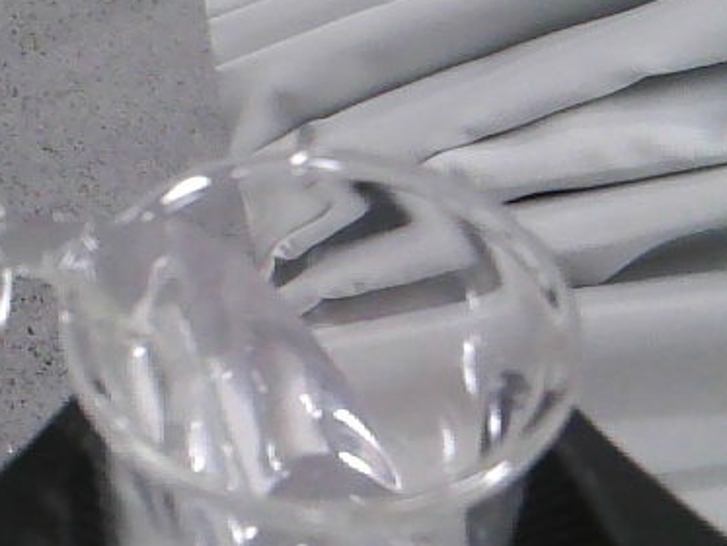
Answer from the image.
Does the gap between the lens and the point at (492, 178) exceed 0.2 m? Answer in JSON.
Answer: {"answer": true}
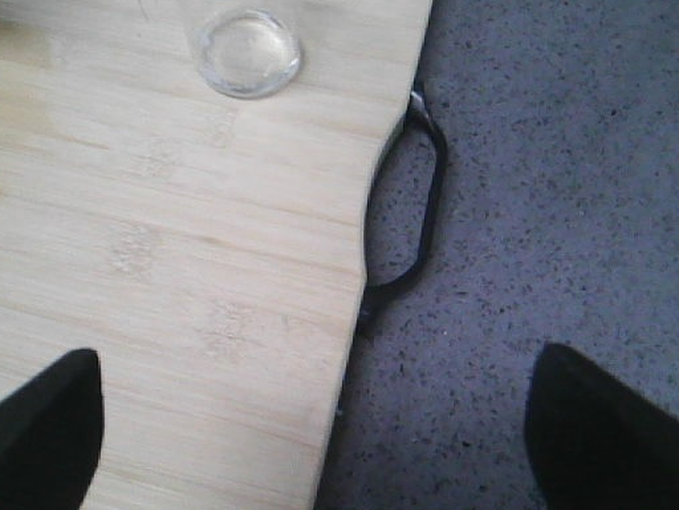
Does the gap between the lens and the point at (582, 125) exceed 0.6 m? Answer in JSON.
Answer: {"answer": false}
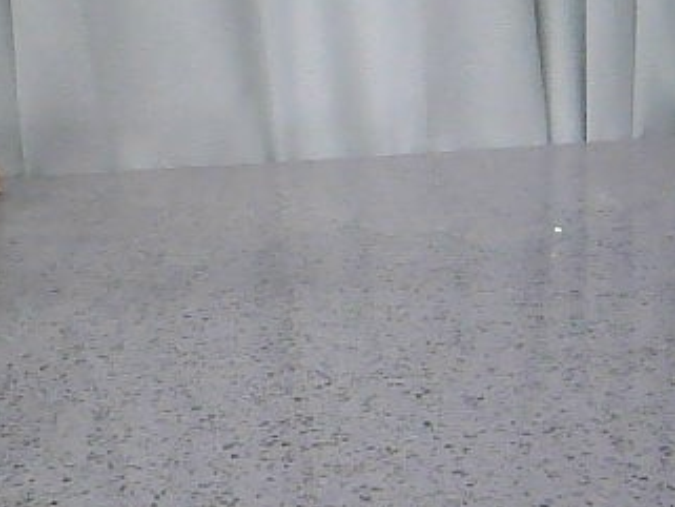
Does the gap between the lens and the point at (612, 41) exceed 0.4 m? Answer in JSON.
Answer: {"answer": true}
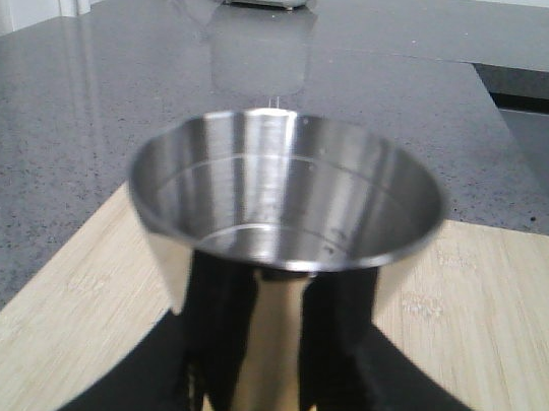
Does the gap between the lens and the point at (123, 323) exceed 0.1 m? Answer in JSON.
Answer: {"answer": true}
